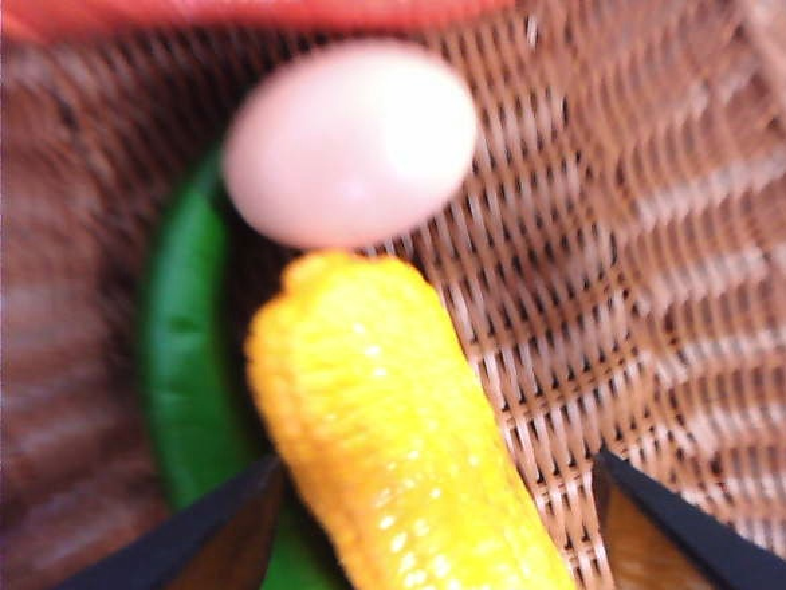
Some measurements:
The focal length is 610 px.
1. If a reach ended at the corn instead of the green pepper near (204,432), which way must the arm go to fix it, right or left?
left
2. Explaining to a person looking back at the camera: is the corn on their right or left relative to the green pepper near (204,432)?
left
